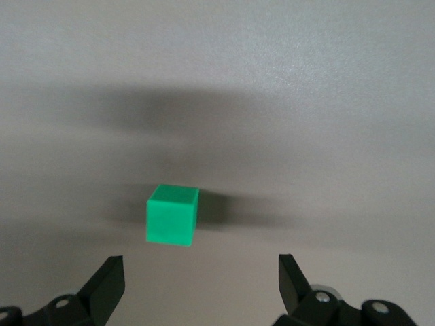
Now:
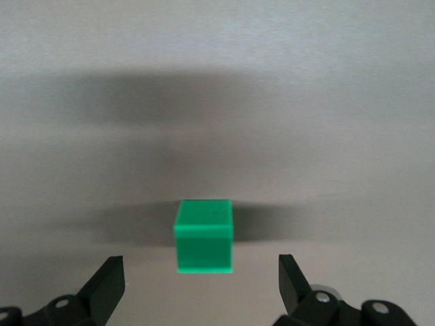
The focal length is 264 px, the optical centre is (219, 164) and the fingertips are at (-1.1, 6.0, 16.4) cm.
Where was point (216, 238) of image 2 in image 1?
[181, 214]
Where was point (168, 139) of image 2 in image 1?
[162, 141]
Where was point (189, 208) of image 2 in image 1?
[163, 189]
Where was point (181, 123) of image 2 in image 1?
[175, 128]
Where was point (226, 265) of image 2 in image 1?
[187, 237]
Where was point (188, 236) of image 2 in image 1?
[158, 209]
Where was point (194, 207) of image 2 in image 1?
[168, 189]
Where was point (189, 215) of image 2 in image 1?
[162, 194]
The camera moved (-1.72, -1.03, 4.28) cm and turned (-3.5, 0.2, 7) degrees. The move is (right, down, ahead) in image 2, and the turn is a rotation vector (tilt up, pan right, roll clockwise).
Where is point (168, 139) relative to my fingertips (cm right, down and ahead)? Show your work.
Match in image 1: (162, 141)
Lens distortion: small
Corrected for the turn = (162, 141) rotated by (3.5, -0.2, -7) degrees = (157, 132)
Shift in x = 157 - 168 = -11 px
Pixels from centre = 157 - 219 = -62 px
Depth = (focal length * move right - pixels from centre * move ahead) / shift = (264 * (-1.72) - (-62) * 4.28) / (-11) = (-454.08 - (-265.36)) / (-11) = -188.72 / (-11) = 17.2 cm
Right of the camera = (x - centre x) * depth / focal length = (168 - 219) * 17.2 / 264 = -3.3 cm
Down from the camera = (y - centre y) * depth / focal length = (139 - 164) * 17.2 / 264 = -1.6 cm
Offset = (right, down, depth) - fingertips = (-3.3, -1.6, 17.2) - (-1.1, 6.0, 16.4) = (-2.2, -7.6, 0.8) cm
If I closed now, would that point be between the fingertips? no
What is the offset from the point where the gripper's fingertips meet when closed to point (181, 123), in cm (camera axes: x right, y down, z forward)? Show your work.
Match in image 1: (175, 128)
Lens distortion: small, but the point shifts too little to triangulate reliably
Depth ≈ 16.7 cm
Right of the camera = (x - centre x) * depth / focal length = (181 - 219) * 16.7 / 264 = -2.4 cm
Down from the camera = (y - centre y) * depth / focal length = (123 - 164) * 16.7 / 264 = -2.6 cm
Offset = (right, down, depth) - fingertips = (-2.4, -2.6, 16.7) - (-1.1, 6.0, 16.4) = (-1.3, -8.6, 0.3) cm
If I closed now, would that point be between the fingertips? no
